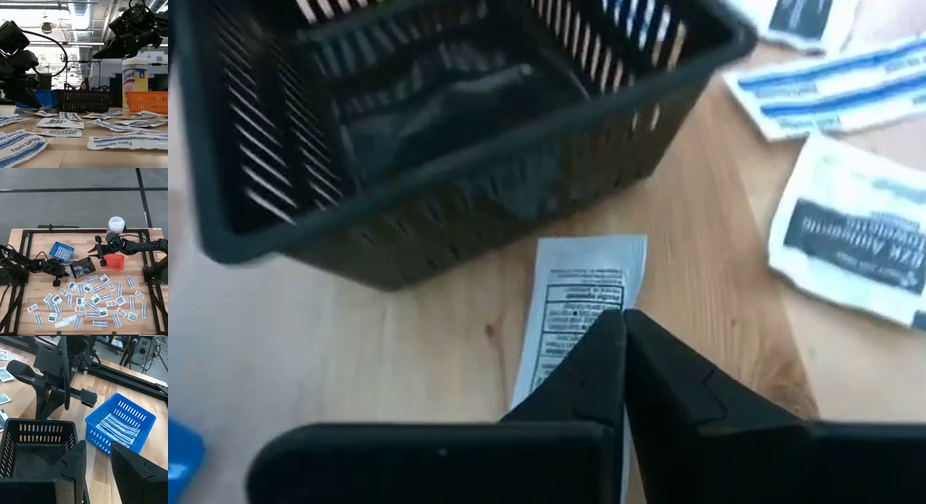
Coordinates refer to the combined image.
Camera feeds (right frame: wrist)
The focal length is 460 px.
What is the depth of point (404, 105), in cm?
16.2
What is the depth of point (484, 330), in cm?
12.2
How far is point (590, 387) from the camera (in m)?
0.07
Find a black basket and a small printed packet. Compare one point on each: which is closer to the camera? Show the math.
Black basket: pixel (423, 131), depth: about 15.6 cm
Small printed packet: pixel (583, 300), depth: about 12.5 cm
Depths: 12.5 < 15.6
Answer: small printed packet
